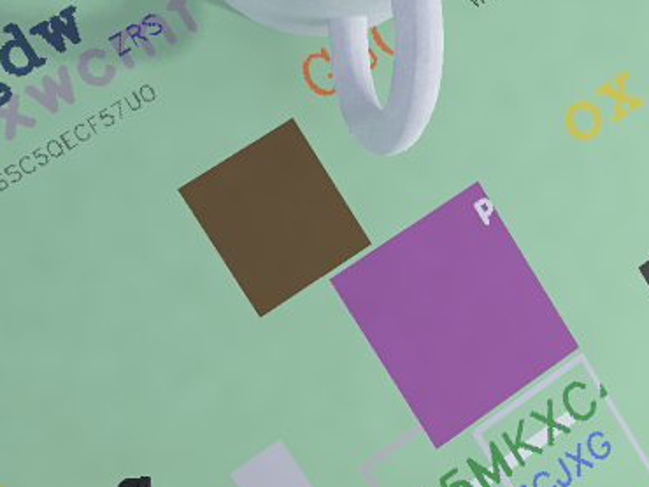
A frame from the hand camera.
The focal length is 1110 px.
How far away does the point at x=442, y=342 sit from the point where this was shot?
~31.8 cm

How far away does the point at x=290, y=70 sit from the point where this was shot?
~30.8 cm

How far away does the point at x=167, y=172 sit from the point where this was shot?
~30.3 cm

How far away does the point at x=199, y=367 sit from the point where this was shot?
~30.6 cm

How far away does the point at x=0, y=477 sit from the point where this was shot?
~29.8 cm

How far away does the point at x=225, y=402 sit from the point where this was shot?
~30.8 cm

